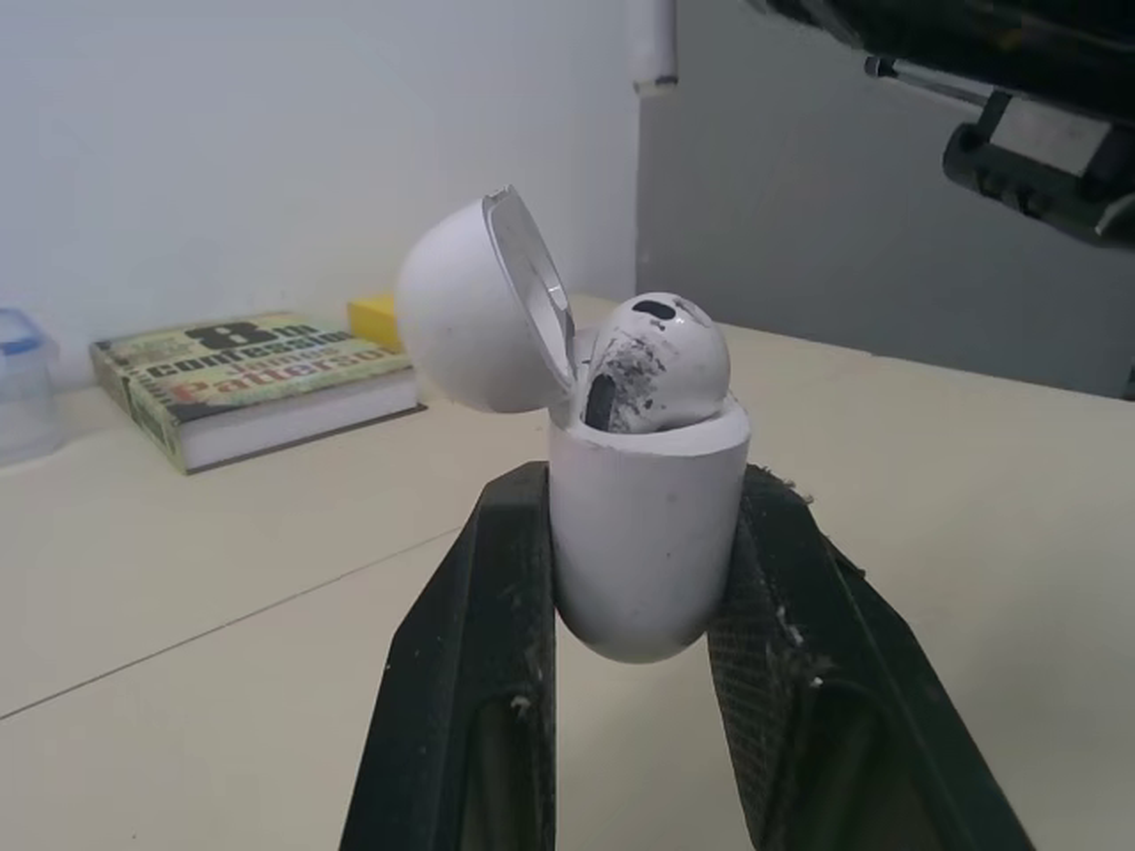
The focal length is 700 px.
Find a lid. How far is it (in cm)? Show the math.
Pixel: (486, 327)
Edges: (443, 221), (526, 409)
Size in the image = √((526 - 443)² + (409 - 221)²) = 206 px
Actual size ≈ 2.0 cm
Depth = focal length × actual size / size in the image = 700 × 2.0 / 206 = 6.8 cm
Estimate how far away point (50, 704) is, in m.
0.229
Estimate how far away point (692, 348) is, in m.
0.069
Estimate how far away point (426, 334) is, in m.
0.065
